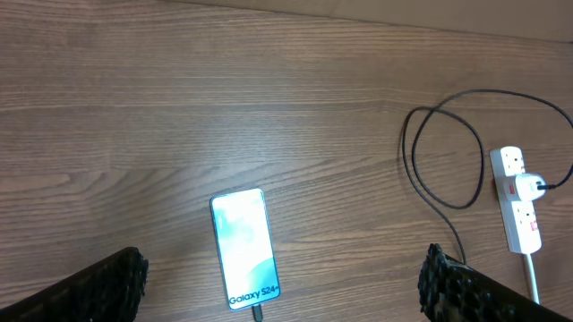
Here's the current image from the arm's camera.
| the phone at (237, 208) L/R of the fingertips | Left. |
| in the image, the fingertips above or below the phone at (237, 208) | Below. |
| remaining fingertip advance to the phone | 11 inches. |
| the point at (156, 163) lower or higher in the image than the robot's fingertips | Higher. |
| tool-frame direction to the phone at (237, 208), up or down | Down. |
